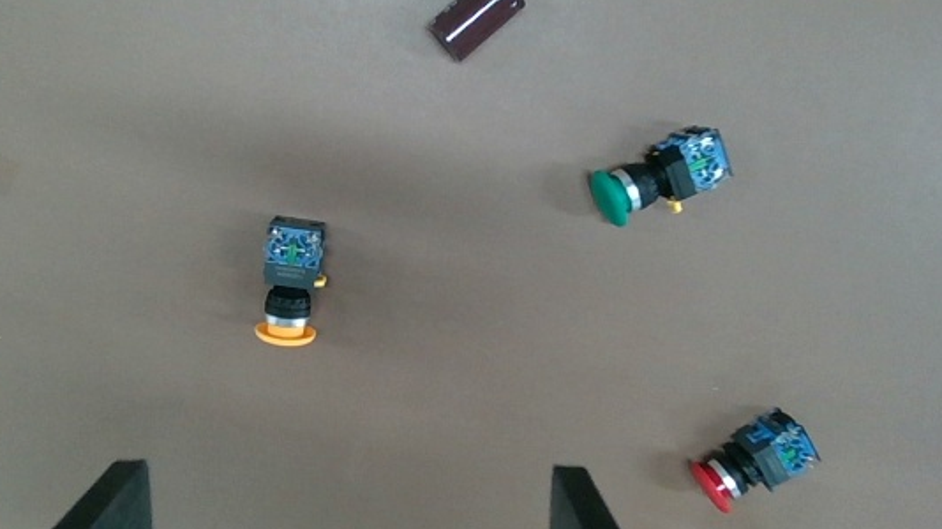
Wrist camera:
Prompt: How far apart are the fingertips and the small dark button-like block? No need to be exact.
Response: The small dark button-like block is 30 centimeters away.

